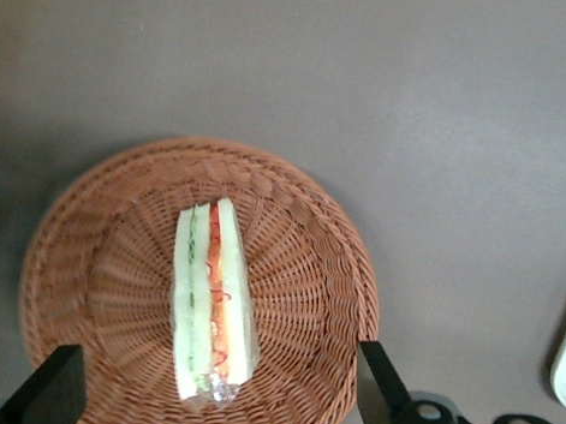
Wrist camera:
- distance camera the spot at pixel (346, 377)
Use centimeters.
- 38.6cm from the camera.
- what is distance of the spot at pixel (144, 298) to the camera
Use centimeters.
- Somewhere near 41.8cm.
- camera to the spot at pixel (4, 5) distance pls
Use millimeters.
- Looks like 393mm.
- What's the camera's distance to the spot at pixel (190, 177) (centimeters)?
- Around 39.0cm.
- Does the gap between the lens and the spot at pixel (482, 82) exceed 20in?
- No.
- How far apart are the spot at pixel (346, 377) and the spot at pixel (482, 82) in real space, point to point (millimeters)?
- Looks like 276mm.
